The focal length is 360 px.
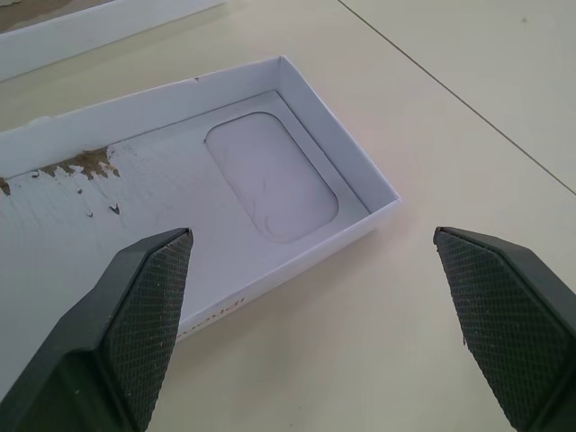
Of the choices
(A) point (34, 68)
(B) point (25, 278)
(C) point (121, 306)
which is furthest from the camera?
(A) point (34, 68)

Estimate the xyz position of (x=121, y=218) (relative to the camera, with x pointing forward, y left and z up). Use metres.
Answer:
(0.165, 0.075, -0.001)

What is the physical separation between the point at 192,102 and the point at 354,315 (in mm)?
137

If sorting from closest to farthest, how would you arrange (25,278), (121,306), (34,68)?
1. (121,306)
2. (25,278)
3. (34,68)

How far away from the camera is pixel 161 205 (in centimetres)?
17.1

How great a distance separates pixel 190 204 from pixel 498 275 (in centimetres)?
13.6

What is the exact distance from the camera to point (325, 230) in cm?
17.6

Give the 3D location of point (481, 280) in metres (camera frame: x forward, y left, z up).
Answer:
(0.079, -0.044, -0.014)

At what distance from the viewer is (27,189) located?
0.164m

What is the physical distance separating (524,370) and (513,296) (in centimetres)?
1.3

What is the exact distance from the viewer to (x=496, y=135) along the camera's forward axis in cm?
23.0

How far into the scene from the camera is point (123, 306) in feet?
0.203

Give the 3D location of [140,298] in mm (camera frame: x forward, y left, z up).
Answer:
(68, 27, -16)

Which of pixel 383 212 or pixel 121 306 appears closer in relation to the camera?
pixel 121 306

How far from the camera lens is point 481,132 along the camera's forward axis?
230 millimetres

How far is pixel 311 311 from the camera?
0.155 metres

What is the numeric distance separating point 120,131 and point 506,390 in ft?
0.614

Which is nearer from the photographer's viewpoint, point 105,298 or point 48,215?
point 105,298

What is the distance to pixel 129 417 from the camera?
0.062m

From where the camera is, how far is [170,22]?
0.785 ft

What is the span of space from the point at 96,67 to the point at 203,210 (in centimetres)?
11.7

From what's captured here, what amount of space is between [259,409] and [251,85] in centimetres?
16.4
